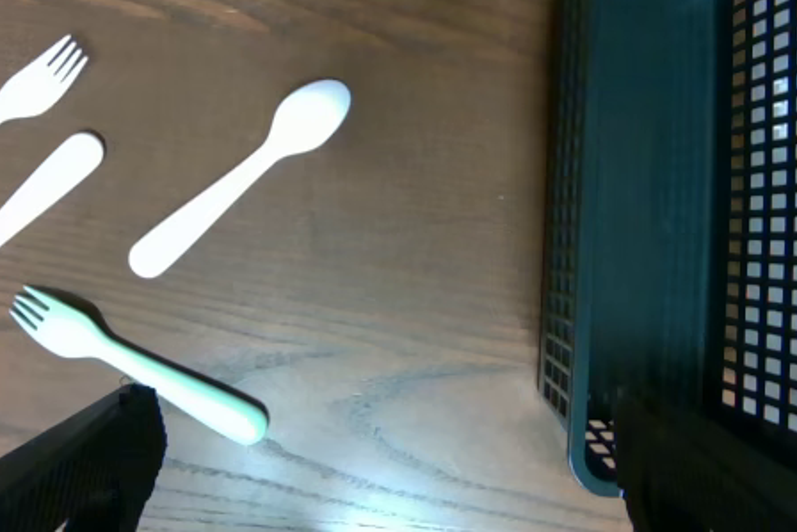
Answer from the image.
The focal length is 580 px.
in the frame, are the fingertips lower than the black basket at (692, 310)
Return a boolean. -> True.
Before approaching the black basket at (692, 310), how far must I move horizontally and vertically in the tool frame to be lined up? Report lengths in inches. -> The alignment correction needed for the black basket at (692, 310) in the gripper frame is 7.5 in to the right and 5.3 in down.
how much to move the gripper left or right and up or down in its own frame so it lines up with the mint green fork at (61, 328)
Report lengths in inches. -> Move 6.9 in to the left and 4.9 in down.
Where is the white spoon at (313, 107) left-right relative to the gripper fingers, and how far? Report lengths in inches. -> That's 1.5 in to the left.
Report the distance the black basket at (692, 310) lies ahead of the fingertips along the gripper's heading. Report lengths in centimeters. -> Estimated 21.5 cm.
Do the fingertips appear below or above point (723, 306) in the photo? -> In the photo, the fingertips are below point (723, 306).
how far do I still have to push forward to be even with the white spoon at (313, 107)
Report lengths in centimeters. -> That'd be 25.6 cm.
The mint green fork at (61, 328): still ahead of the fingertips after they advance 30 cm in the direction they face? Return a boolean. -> false
